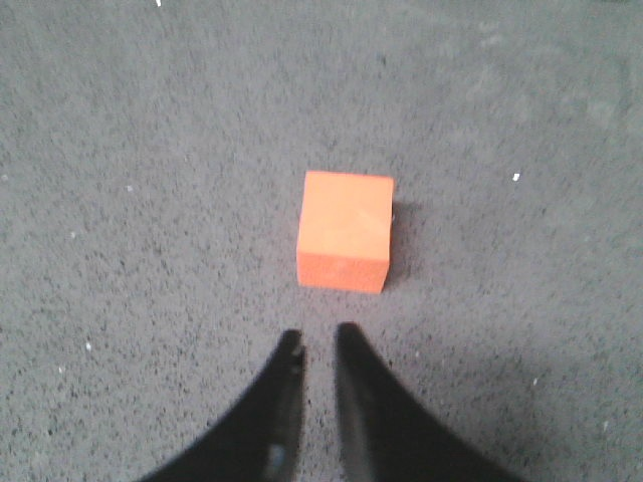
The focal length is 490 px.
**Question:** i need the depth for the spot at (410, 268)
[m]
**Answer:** 0.366

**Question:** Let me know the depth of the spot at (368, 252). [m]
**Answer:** 0.305

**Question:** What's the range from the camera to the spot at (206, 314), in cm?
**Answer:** 34.6

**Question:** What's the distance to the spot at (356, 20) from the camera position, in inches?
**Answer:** 19.5

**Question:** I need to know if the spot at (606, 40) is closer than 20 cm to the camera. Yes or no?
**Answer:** No

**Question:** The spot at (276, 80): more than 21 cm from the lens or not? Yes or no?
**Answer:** Yes

